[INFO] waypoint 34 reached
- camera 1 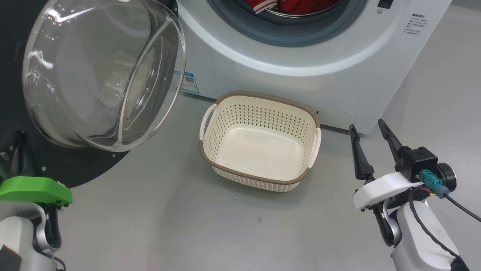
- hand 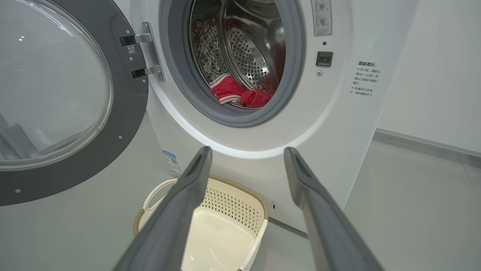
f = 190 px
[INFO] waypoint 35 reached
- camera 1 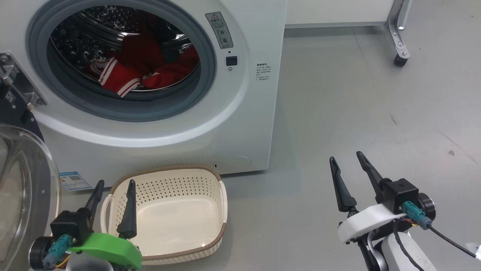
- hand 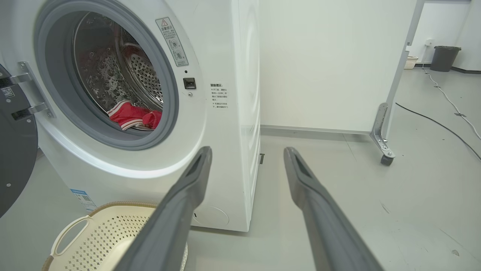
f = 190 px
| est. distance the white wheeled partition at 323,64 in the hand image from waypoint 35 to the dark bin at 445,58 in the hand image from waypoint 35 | 2.482 meters |
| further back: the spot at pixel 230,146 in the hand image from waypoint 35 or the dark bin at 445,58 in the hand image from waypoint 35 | The dark bin at 445,58 in the hand image from waypoint 35 |
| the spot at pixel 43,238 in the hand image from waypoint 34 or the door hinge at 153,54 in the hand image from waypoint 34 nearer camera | The door hinge at 153,54 in the hand image from waypoint 34 |
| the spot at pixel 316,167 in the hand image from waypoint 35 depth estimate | 0.819 meters |
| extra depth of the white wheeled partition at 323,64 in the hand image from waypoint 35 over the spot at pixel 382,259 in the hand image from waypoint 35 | 0.290 meters |
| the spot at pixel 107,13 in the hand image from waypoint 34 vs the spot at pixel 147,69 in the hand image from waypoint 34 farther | The spot at pixel 147,69 in the hand image from waypoint 34 |
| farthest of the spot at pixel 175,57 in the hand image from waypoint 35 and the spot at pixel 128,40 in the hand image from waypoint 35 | The spot at pixel 128,40 in the hand image from waypoint 35 |
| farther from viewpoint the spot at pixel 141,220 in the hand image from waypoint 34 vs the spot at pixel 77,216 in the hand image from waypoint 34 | The spot at pixel 77,216 in the hand image from waypoint 34 |
